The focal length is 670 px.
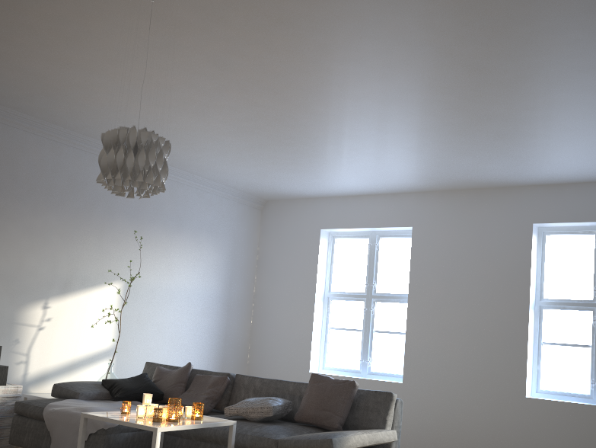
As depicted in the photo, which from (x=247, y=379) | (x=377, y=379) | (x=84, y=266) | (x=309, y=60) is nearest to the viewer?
(x=309, y=60)

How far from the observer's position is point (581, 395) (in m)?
6.39

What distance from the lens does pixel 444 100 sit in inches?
186

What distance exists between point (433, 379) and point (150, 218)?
3425mm

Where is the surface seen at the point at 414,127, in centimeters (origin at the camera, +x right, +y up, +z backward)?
(92, 75, -534)

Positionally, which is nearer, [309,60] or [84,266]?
[309,60]

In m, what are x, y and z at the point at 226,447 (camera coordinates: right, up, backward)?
(-0.49, -1.52, -4.51)

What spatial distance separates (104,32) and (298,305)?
4709 millimetres

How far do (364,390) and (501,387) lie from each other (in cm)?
226

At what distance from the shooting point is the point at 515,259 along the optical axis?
6.77 meters

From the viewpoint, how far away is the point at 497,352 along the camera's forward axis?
6693 mm

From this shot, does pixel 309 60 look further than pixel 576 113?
No

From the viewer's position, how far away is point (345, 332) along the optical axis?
26.2ft

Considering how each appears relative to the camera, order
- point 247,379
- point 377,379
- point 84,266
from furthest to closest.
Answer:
point 377,379 > point 84,266 > point 247,379

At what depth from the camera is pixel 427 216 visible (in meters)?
7.40

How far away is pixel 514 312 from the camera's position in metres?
6.68

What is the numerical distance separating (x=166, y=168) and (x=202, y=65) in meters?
1.25

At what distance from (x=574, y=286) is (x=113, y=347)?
4614mm

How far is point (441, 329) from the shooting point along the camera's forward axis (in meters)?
7.07

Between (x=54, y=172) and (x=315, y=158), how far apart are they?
2408 mm

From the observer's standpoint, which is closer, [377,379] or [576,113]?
[576,113]

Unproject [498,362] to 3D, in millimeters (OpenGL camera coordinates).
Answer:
(2006, -1379, -6663)

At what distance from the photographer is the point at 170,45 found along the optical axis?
165 inches
